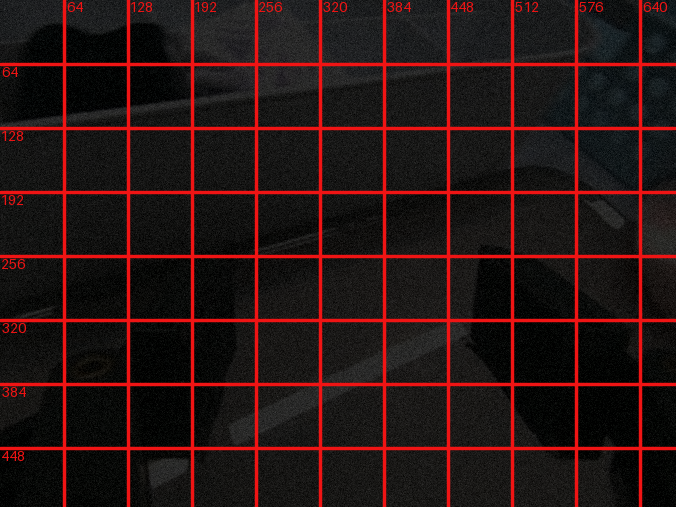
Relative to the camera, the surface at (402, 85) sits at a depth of 155mm.
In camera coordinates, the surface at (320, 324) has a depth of 175mm.
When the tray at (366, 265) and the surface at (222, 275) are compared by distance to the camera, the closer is the surface at (222, 275).
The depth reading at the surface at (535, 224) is 239mm.
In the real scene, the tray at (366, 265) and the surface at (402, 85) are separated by 76mm, point to point.
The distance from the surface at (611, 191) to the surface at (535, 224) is 73mm.
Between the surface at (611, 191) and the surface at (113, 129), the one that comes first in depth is the surface at (113, 129).
